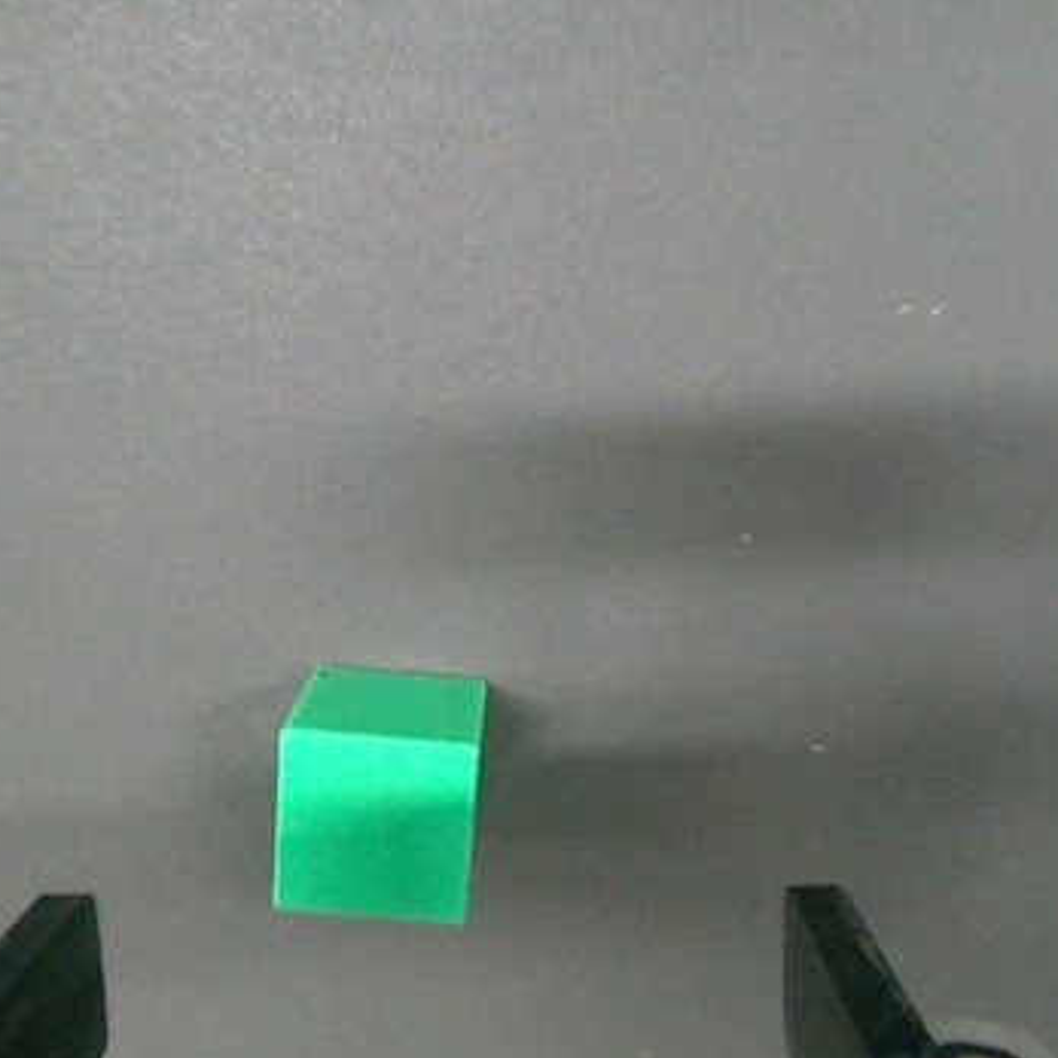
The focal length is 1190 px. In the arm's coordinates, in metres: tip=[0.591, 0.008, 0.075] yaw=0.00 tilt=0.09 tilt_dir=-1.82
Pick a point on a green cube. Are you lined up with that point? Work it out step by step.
Green cube: at (379, 745)
Where the gripper would land: (468, 833)
Gap right in the picture ≈ -0.015 m
Gap up in the picture ≈ 0.016 m
Picture right, in the arm's axes = (cos(yaw), sin(yaw)) = (cos(0.00), sin(0.00)) = (1.000, 0.000)
Picture up, in the arm's axes = (-sin(yaw), cos(yaw)) = (0.000, 1.000)
Move = gap right × picture right + gap up × picture up = -0.015 × (1.000, 0.000) + 0.016 × (0.000, 1.000) = (-0.015, 0.016) m
New position = tip + move = (0.591, 0.008) + (-0.015, 0.016) = (0.576, 0.024) m
Length of the move = √((-0.015)² + 0.016²) = 0.022 m
Lined up (within 0.02 m)? 0.022 ≥ 0.02, so no
